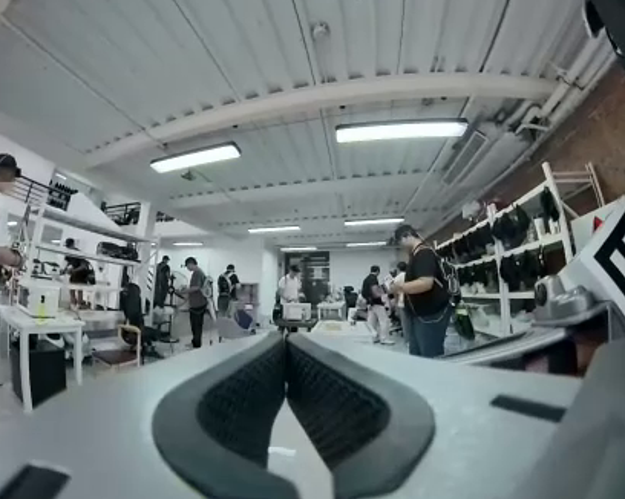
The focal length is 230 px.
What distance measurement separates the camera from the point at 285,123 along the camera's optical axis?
223.1 cm

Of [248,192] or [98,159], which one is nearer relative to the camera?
[98,159]

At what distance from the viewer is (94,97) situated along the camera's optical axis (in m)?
1.35

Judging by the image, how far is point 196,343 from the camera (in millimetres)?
3578

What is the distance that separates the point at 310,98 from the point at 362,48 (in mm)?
587

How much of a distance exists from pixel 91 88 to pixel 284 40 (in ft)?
6.03

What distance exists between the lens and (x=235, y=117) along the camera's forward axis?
5.931 ft

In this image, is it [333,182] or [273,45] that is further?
[333,182]

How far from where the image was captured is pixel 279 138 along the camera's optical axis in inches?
97.96

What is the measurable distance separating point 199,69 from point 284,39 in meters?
0.74

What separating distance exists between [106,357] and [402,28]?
3.71 meters

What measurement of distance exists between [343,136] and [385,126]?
0.37 meters

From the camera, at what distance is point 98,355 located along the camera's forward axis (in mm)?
1582

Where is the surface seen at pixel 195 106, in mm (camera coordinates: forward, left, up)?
(1805, 1119, 1381)

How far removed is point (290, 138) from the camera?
2.50 m

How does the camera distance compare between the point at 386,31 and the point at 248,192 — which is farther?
the point at 248,192

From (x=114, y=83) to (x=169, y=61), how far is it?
62.9 cm

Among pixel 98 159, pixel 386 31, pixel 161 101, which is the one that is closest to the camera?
pixel 386 31

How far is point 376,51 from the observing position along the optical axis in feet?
4.57

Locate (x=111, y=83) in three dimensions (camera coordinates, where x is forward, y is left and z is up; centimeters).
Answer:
(127.9, 176.9, 145.0)

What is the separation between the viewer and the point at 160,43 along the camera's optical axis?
42.55 inches

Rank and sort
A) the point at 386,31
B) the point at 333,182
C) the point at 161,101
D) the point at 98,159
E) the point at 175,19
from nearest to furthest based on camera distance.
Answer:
1. the point at 175,19
2. the point at 386,31
3. the point at 161,101
4. the point at 98,159
5. the point at 333,182

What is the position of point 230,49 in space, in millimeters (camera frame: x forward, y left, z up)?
(1281, 582, 1486)
